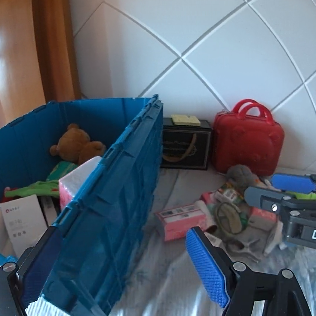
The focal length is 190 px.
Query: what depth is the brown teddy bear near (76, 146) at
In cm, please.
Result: Somewhere near 57.7 cm.
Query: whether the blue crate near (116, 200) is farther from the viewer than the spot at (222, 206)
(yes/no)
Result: no
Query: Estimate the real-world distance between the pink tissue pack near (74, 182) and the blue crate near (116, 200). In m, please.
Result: My estimate is 0.100 m.
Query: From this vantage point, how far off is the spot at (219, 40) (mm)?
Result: Approximately 610 mm.
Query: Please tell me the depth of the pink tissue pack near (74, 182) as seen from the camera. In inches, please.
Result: 9.8 in, roughly.
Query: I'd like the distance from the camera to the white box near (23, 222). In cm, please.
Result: 24.4 cm.
